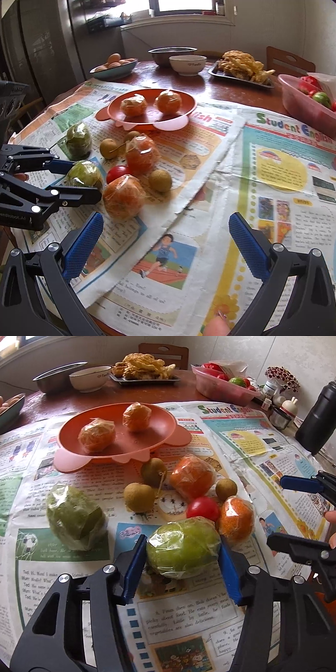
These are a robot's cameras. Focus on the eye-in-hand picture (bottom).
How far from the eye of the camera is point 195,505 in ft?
0.437

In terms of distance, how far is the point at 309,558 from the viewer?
0.241 feet

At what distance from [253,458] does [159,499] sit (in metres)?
0.179

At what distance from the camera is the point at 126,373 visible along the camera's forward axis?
13.97 inches

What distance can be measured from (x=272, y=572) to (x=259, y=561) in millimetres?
21

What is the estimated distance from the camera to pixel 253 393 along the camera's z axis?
11.25 inches

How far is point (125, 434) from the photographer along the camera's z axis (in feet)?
0.658

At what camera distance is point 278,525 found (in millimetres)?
162

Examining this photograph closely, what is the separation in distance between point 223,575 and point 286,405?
0.590m

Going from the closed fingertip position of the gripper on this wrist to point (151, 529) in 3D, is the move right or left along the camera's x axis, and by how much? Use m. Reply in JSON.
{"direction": "left", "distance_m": 0.024}

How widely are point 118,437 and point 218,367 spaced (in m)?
0.480

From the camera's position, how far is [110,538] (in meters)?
0.127

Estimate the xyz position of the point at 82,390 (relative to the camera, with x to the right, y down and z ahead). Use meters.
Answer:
(-0.224, -0.284, 0.285)

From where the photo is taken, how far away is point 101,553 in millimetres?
119

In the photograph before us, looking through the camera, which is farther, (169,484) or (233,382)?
(233,382)

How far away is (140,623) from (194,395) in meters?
0.466

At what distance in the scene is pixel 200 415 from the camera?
0.901ft

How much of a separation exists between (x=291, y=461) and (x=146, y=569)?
1.129 feet

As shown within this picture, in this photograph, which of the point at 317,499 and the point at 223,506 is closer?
the point at 223,506

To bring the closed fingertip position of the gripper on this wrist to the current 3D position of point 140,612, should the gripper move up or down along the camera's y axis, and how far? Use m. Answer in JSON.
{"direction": "down", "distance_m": 0.048}

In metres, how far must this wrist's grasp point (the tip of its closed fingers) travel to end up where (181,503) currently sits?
0.043

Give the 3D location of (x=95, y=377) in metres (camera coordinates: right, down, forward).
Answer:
(-0.179, -0.296, 0.260)

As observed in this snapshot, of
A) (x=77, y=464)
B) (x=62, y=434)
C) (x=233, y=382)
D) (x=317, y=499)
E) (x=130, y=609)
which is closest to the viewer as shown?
(x=130, y=609)

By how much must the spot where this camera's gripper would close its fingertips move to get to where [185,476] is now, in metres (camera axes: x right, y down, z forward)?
(0.005, -0.057, 0.007)

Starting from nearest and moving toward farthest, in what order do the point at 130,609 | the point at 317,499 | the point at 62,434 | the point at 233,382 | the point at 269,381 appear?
1. the point at 130,609
2. the point at 62,434
3. the point at 317,499
4. the point at 233,382
5. the point at 269,381

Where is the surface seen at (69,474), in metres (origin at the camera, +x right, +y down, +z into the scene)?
(-0.111, -0.032, 0.154)

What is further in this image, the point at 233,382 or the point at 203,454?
the point at 233,382
